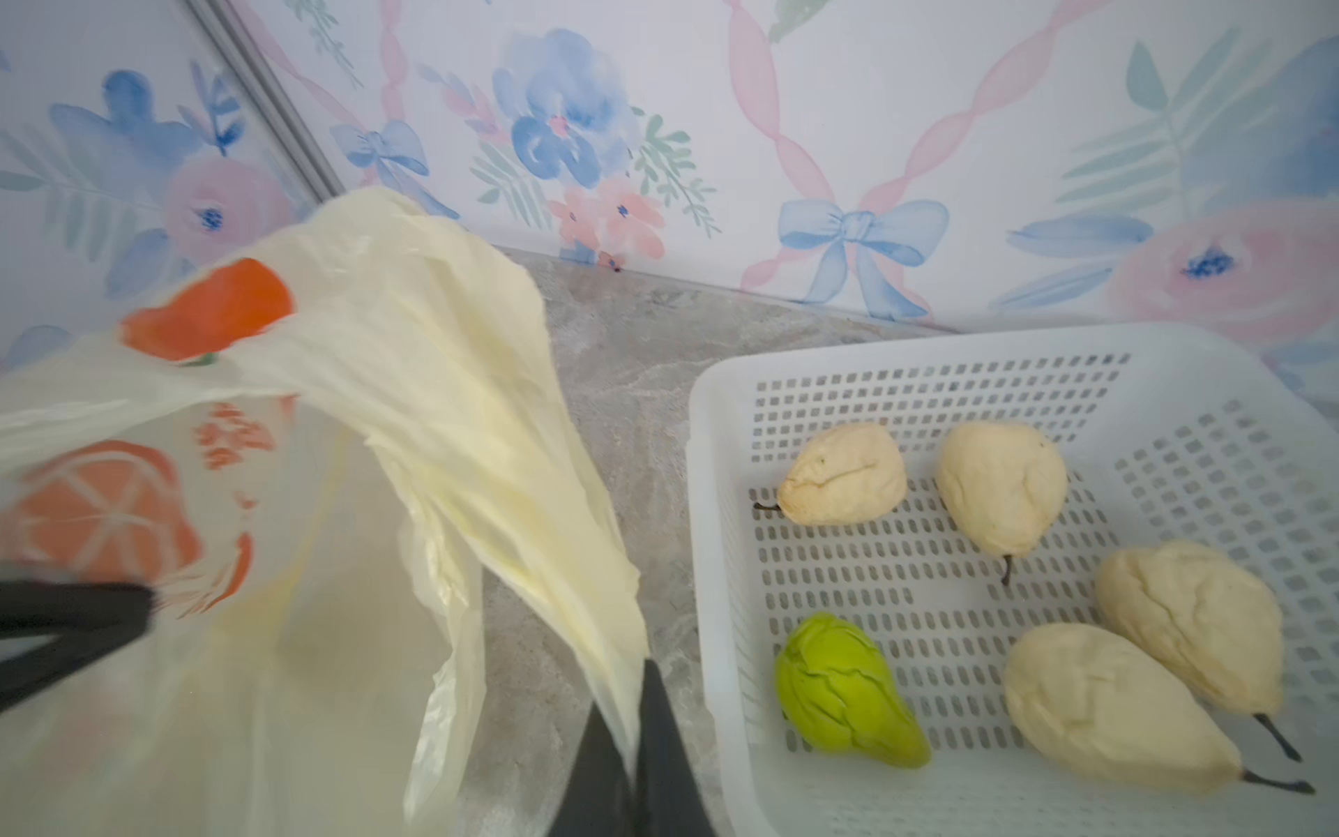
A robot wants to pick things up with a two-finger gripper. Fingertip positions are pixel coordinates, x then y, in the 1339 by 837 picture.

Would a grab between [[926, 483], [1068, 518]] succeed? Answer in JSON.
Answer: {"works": true}

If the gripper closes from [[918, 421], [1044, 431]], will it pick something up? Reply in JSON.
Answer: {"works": false, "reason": "slips"}

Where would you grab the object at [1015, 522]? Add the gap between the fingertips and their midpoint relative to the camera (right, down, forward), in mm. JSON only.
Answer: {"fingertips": [[927, 473], [1066, 510]], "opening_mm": 89, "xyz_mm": [258, 49, 340]}

